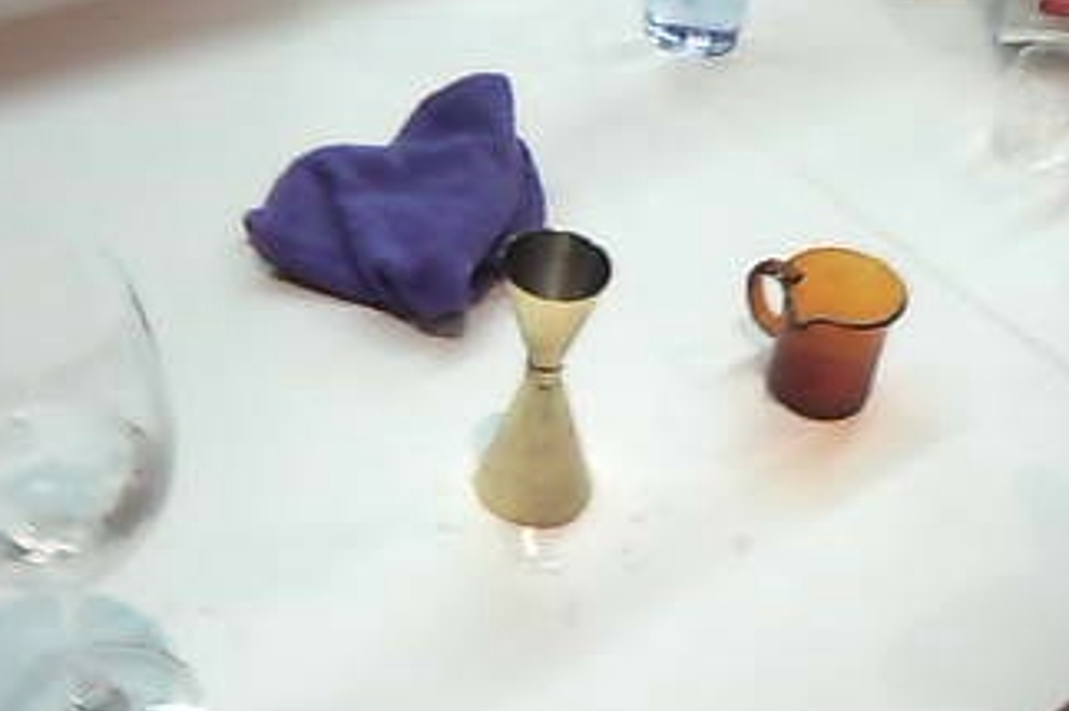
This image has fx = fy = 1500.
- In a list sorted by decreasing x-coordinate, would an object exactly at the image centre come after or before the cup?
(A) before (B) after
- B
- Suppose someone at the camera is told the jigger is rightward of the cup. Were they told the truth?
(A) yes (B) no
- B
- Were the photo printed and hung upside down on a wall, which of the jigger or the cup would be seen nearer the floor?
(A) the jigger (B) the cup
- B
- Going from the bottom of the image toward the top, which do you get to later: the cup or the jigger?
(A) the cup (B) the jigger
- A
